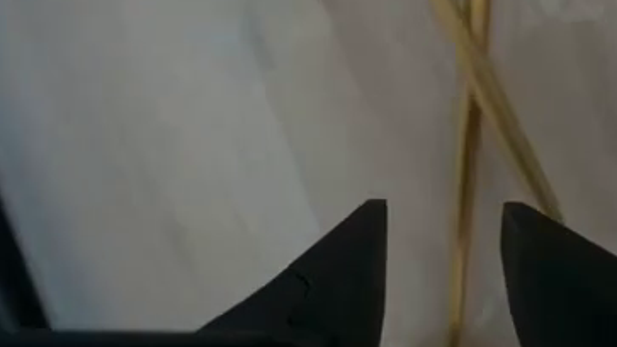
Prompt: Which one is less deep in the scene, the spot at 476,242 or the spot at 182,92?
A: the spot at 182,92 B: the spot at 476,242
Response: B

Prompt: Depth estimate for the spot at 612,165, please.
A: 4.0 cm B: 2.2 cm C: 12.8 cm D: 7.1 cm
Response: C

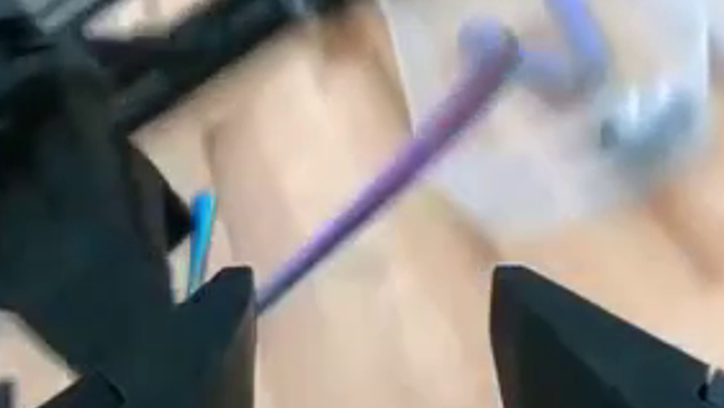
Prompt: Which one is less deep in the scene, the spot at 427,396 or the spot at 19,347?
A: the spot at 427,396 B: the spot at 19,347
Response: A

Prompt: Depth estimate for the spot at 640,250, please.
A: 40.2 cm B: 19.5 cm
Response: A

